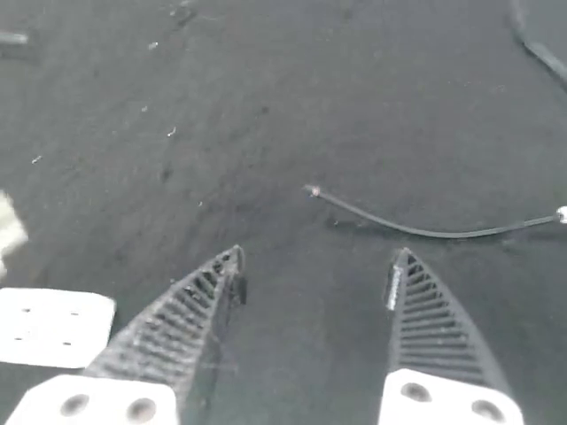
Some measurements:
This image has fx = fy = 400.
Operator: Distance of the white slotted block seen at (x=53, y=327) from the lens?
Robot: Roughly 0.172 metres
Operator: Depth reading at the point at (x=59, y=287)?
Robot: Roughly 0.195 metres
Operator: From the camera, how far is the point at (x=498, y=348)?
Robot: Roughly 0.185 metres
